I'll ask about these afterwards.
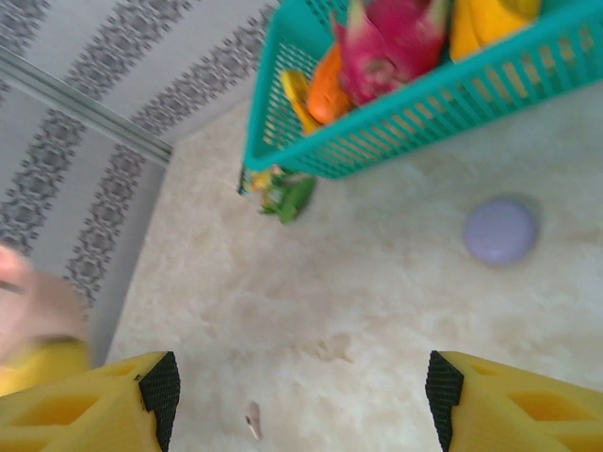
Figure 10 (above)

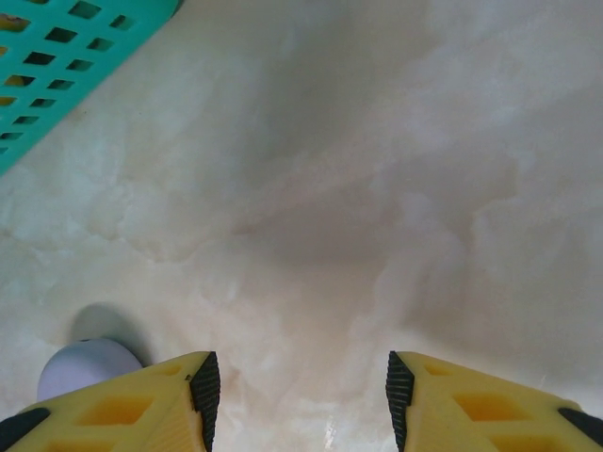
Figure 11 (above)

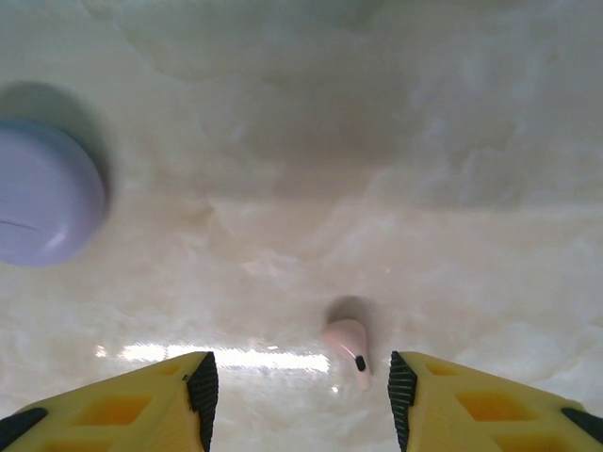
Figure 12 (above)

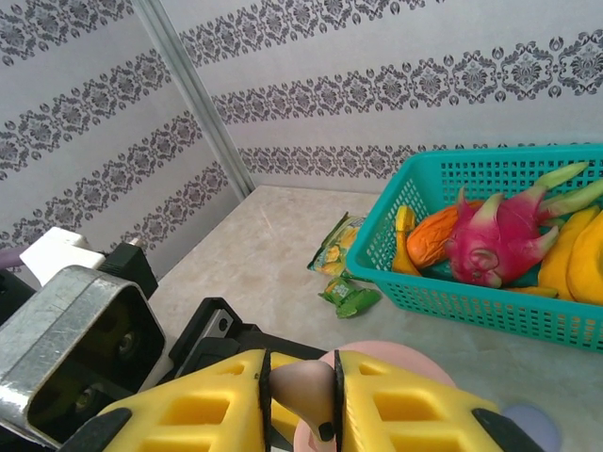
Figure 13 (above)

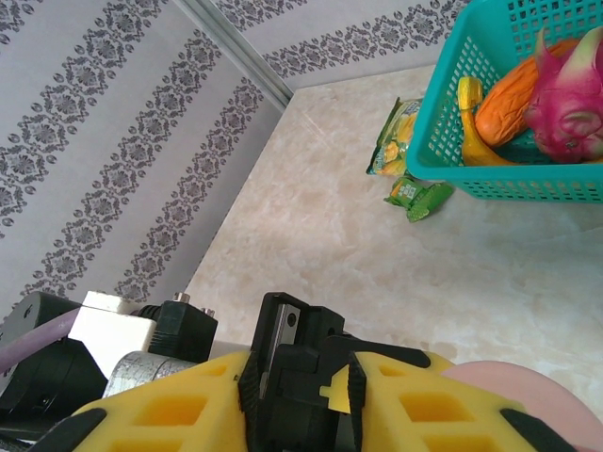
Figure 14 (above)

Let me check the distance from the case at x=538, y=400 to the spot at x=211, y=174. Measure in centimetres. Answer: 77.9 cm
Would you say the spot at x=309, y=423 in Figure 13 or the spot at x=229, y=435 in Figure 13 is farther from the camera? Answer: the spot at x=309, y=423 in Figure 13
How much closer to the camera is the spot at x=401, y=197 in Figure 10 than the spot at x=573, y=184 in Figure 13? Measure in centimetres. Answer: 10.9 cm
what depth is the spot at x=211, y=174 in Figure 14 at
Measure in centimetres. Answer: 80.6 cm
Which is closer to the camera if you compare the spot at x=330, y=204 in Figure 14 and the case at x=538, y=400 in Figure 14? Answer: the case at x=538, y=400 in Figure 14
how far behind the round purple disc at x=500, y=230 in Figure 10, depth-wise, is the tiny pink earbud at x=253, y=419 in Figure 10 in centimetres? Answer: 10.5 cm
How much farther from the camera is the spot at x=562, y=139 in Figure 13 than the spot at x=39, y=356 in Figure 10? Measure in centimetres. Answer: 34.3 cm
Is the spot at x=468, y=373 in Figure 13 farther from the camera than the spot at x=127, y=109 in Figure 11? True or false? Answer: true
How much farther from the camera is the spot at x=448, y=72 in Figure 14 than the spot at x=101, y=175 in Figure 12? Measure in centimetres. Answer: 29.4 cm
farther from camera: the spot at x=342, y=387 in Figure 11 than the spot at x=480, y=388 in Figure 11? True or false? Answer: true
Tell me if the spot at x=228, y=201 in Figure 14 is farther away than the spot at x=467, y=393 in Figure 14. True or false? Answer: true
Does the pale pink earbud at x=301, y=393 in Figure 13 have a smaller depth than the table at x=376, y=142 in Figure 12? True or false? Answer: true
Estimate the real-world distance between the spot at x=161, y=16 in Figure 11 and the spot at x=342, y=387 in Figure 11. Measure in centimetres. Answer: 13.0 cm
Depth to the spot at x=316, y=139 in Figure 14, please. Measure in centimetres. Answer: 70.6 cm
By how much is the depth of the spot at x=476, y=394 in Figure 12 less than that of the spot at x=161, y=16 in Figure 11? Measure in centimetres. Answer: 4.7 cm
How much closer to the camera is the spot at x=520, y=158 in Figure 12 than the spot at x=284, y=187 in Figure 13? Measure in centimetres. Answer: 76.5 cm
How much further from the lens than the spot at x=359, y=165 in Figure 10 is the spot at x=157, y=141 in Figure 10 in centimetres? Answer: 45.3 cm
